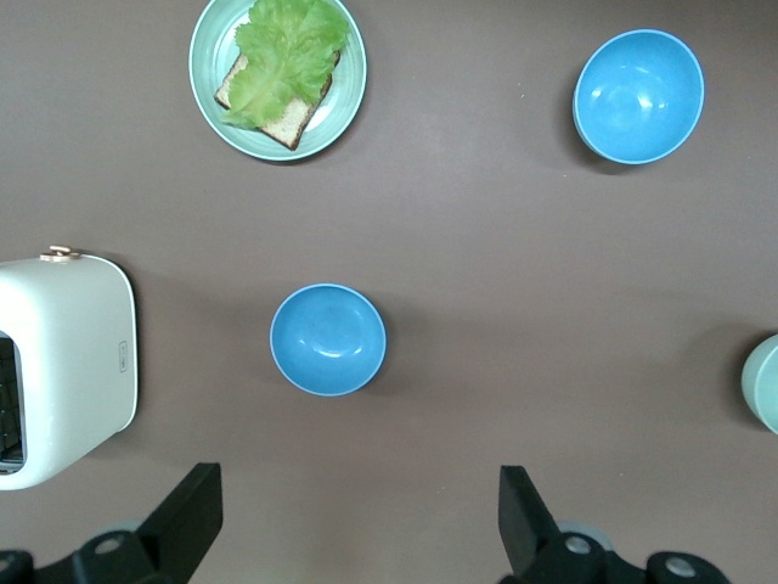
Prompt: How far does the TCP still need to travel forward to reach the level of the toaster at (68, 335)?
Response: around 31.2 cm

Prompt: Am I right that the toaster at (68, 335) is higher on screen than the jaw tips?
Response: yes

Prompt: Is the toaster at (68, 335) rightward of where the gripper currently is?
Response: no

